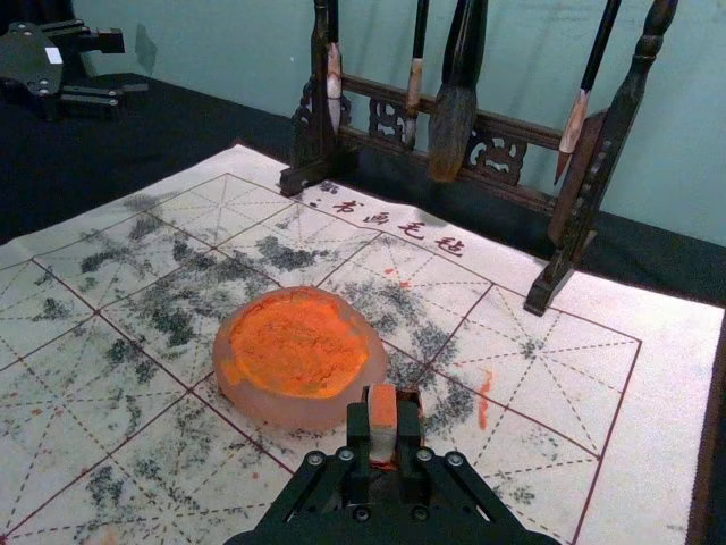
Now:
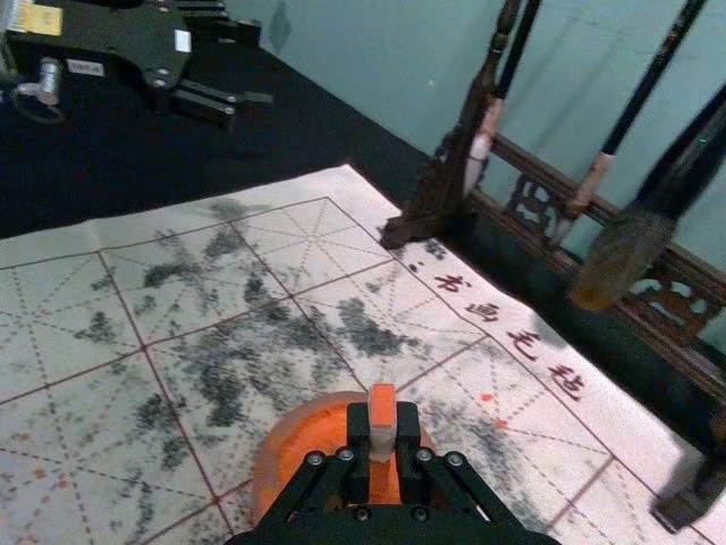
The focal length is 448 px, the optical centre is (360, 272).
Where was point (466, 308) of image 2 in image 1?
[363, 220]
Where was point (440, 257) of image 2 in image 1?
[334, 191]
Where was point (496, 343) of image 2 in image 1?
[390, 235]
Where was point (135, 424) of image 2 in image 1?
[107, 362]
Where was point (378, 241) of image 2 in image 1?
[279, 193]
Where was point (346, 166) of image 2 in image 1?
[237, 146]
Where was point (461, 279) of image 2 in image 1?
[354, 202]
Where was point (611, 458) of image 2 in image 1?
[491, 284]
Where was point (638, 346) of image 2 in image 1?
[502, 211]
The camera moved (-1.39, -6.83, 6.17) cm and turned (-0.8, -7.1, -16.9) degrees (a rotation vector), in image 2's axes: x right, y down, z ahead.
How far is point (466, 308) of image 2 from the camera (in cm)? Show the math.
In image 1: (363, 220)
Lens distortion: small
With the camera's turn undone = (363, 220) rotated by (0.8, 7.1, 16.9) degrees = (434, 225)
Disparity in y = 225 - 308 = -83 px
Pixels from centre = 225 - 272 = -47 px
Depth = (focal length × move down - pixels from centre × move ahead) / disparity = (448 × (-6.83) - (-47) × 6.17) / (-83) = (-3059.84 - (-289.99)) / (-83) = -2769.85 / (-83) = 33.4 cm
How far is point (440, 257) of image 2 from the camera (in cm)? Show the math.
In image 1: (334, 191)
Lens distortion: small
With the camera's turn undone = (334, 191) rotated by (0.8, 7.1, 16.9) degrees = (415, 188)
Disparity in y = 188 - 257 = -69 px
Pixels from centre = 188 - 272 = -84 px
Depth = (focal length × move down - pixels from centre × move ahead) / disparity = (448 × (-6.83) - (-84) × 6.17) / (-69) = (-3059.84 - (-518.28)) / (-69) = -2541.56 / (-69) = 36.8 cm
